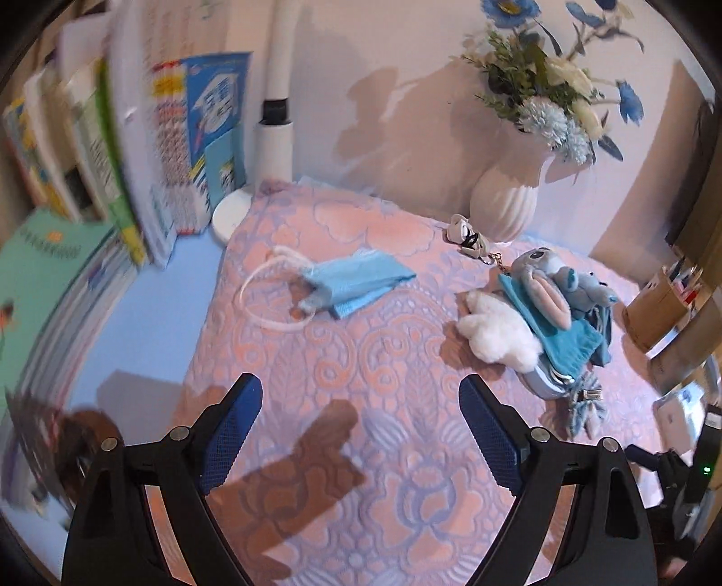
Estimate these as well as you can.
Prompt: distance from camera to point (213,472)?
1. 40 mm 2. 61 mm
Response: 2. 61 mm

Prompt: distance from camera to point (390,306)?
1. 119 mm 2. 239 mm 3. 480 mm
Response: 2. 239 mm

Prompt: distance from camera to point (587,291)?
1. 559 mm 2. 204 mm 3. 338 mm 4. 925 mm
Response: 2. 204 mm

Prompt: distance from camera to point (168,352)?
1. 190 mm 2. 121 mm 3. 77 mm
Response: 1. 190 mm

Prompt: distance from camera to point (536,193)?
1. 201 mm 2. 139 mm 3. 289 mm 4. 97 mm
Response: 3. 289 mm

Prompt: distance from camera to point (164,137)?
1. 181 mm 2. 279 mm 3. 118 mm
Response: 1. 181 mm

